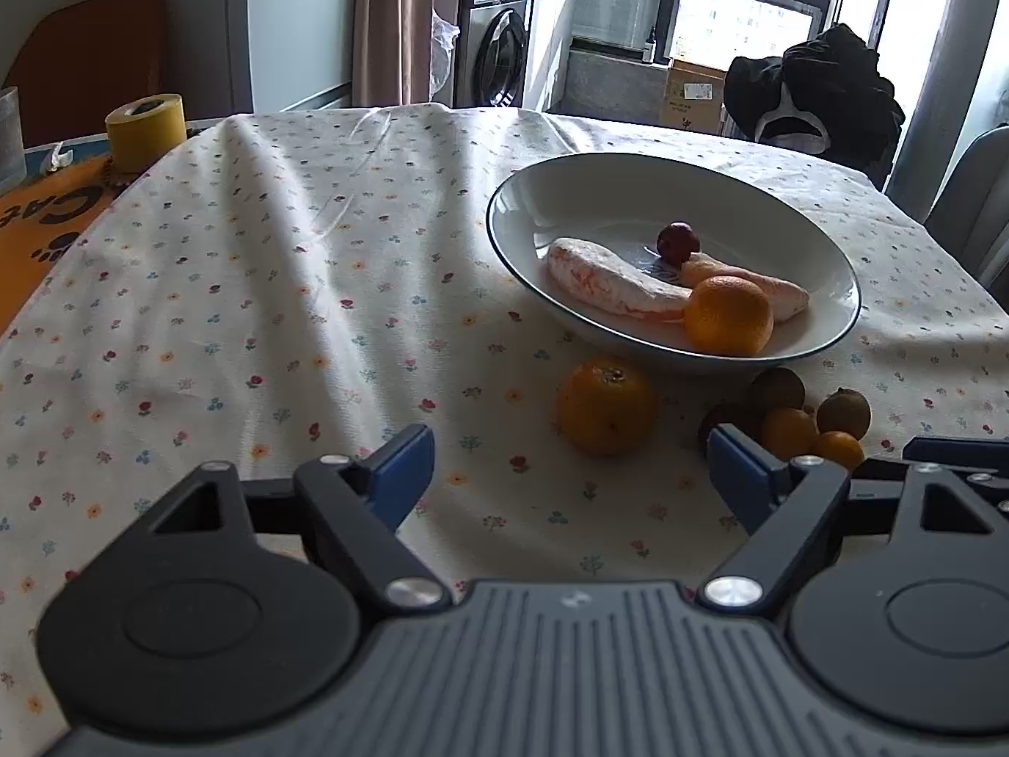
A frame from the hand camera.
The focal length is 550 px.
**If this picture were projected onto a screen, which side would the yellow tape roll be on for the audience in front: right or left?
[1] left [2] right**
1

**Turning the image 90 degrees counterclockwise, in which half would the yellow tape roll land, top or bottom?
[1] top [2] bottom**
2

